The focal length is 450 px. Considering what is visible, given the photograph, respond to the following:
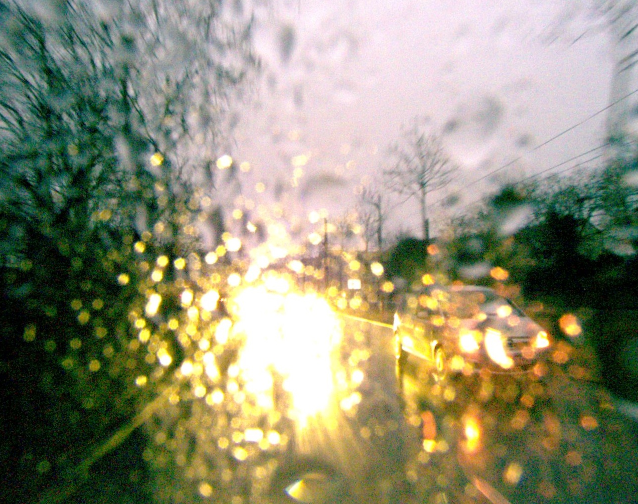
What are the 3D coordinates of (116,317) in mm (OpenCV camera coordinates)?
(-5416, 1721, 11489)

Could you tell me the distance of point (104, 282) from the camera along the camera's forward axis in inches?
620

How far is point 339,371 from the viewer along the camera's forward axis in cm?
941

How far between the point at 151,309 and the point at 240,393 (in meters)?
9.56

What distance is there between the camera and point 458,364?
25.6ft

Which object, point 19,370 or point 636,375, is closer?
point 19,370

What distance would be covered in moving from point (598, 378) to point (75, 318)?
34.3 ft

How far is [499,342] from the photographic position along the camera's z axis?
784 centimetres

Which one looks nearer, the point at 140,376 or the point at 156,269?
the point at 140,376

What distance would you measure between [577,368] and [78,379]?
8.41 metres

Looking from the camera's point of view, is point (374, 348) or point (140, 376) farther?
point (374, 348)

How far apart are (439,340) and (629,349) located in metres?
5.79

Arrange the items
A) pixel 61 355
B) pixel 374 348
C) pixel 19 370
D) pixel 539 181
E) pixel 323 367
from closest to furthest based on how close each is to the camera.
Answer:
pixel 19 370
pixel 61 355
pixel 323 367
pixel 374 348
pixel 539 181

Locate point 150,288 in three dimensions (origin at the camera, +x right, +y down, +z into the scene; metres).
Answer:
(-8.22, 1.74, 21.15)

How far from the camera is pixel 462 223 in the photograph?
128ft

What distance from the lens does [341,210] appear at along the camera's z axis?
125 ft

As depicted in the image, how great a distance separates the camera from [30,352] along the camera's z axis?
6.70 meters

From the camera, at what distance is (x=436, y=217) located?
40595mm

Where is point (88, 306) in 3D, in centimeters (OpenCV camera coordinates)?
(-604, 141, 1125)

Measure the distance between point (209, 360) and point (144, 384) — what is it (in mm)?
3968

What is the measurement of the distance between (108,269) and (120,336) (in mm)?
5676

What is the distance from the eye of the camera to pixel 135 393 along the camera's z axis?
6.54 m

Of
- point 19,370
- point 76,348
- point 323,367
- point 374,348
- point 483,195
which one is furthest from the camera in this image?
point 483,195
